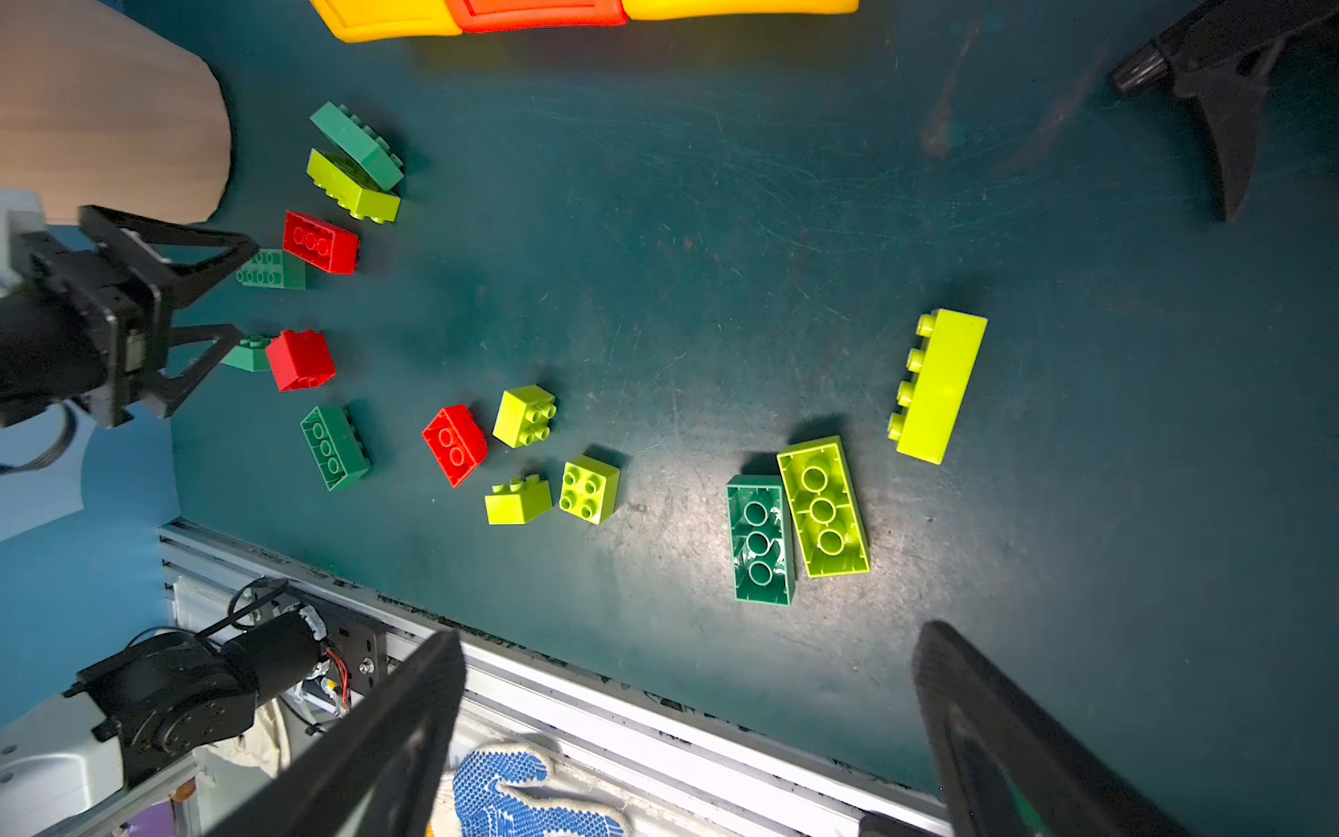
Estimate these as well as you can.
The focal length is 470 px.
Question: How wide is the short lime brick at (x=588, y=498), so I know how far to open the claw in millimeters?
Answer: roughly 36 millimeters

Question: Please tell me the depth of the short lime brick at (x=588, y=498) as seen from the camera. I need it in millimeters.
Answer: roughly 305 millimeters

